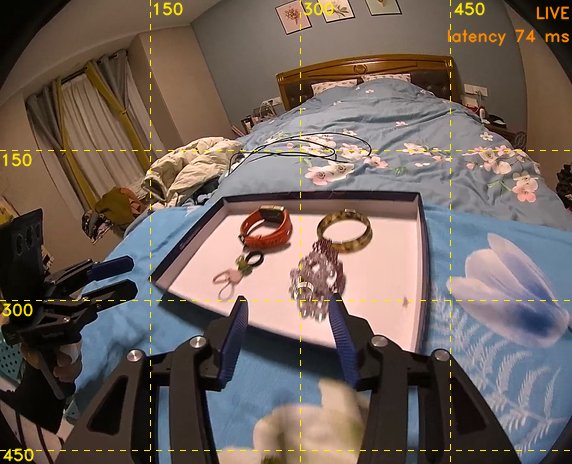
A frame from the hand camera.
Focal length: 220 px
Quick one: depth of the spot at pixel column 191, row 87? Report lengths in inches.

77.0

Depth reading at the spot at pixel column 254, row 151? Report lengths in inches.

27.9

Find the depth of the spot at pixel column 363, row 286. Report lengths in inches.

7.4

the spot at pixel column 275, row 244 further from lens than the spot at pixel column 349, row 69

no

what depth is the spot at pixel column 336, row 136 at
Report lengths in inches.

29.5

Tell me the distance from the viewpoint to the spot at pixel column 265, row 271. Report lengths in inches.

9.4

